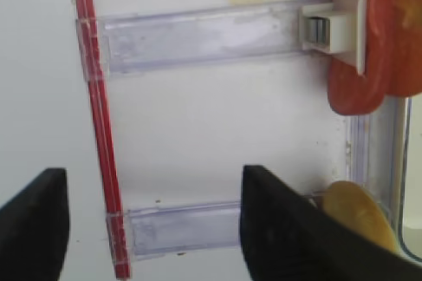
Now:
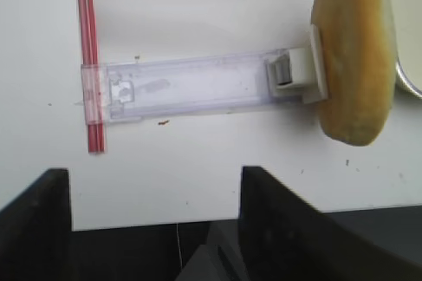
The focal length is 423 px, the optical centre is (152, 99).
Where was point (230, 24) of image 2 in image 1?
hidden
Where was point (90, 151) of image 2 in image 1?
[117, 277]
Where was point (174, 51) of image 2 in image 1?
[193, 200]
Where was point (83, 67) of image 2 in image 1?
[107, 214]
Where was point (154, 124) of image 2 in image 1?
[174, 259]
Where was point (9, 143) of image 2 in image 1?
hidden
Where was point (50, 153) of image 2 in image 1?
out of view
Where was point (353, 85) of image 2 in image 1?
out of view
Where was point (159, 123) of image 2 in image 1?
[178, 258]
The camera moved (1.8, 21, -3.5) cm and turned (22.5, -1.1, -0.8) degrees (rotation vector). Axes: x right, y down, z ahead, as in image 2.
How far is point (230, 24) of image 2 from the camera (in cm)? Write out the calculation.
Same point in image 1: hidden, so can't triangulate
Estimated depth ≈ 28.1 cm
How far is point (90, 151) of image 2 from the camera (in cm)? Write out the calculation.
Same point in image 1: (117, 277)
Lens distortion: small
Corrected for the turn = (117, 277) rotated by (-22.5, 1.1, 0.8) degrees = (111, 525)
Shift in y = 525 − 151 = 374 px
Pixels from centre = 525 − 99 = 426 px
Depth = (focal length × move down − pixels from centre × move ahead) / shift = (423 × 21 − 426 × (-3.5)) / 374 = (8883 − (-1491)) / 374 = 10374 / 374 = 27.7 cm
